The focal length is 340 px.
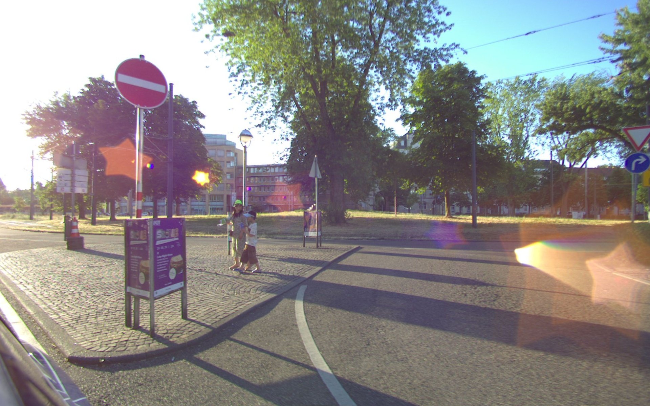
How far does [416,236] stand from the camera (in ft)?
67.1

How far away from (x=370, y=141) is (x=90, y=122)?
98.0 ft

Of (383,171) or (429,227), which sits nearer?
(429,227)

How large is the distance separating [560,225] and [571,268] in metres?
21.6

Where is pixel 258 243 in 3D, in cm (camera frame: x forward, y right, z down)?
(736, -135, 87)

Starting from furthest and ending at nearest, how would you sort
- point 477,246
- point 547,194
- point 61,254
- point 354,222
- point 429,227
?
point 547,194, point 354,222, point 429,227, point 477,246, point 61,254

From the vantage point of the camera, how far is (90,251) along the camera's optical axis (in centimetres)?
1185

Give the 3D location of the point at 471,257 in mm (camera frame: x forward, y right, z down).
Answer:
(9601, 4304, 1533)

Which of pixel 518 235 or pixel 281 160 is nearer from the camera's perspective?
pixel 518 235

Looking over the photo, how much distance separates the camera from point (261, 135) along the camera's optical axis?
89.8 ft

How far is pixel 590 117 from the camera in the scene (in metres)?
29.9

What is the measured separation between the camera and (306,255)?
9.98 m

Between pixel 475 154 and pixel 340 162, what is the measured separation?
13.0 m

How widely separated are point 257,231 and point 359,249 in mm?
5326

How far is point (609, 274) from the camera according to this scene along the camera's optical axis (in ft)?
23.1

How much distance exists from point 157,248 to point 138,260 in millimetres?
3165

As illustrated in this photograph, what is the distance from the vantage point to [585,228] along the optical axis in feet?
76.8

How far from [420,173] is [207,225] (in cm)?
1946

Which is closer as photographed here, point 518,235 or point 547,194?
point 518,235

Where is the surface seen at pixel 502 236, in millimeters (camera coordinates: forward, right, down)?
(20040, 10848, 2004)

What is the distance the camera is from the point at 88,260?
9575mm

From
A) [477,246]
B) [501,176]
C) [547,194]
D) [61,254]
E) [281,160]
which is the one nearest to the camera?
[61,254]

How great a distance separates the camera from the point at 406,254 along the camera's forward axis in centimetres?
1020
